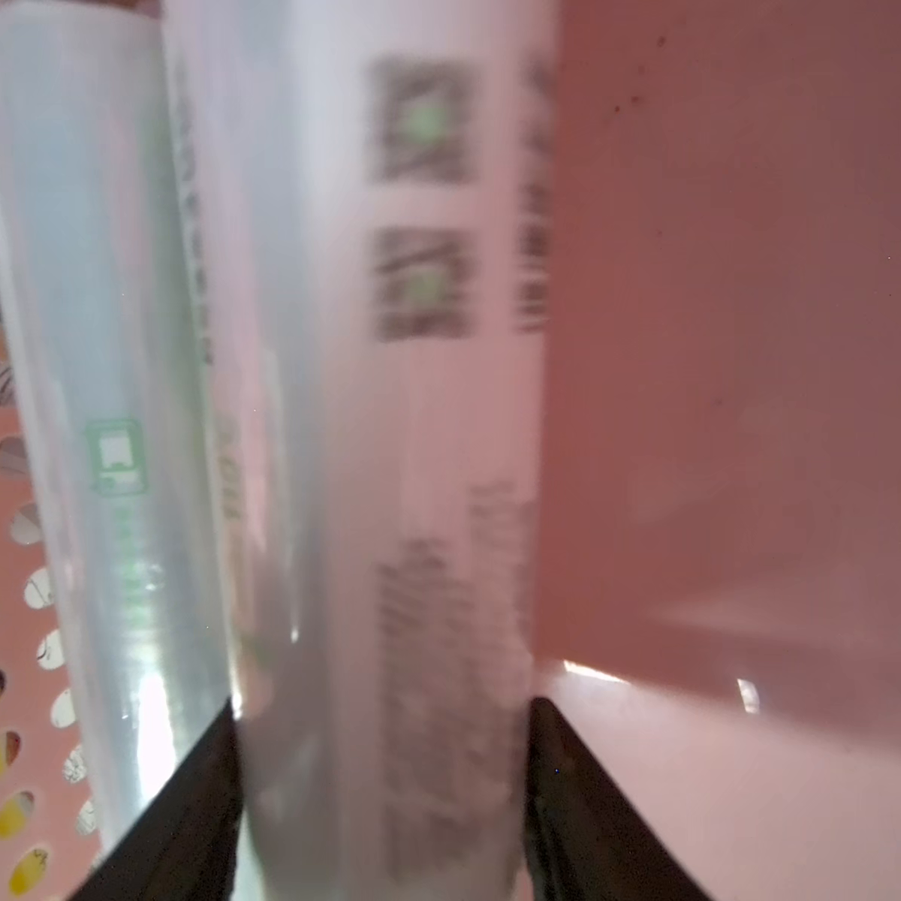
sideways move to the pink basket located at 808,312:
6.6 centimetres right
TCP approach distance the pink basket located at 808,312:
1.8 centimetres
Gripper-view vertical move to the pink basket located at 808,312:
Up
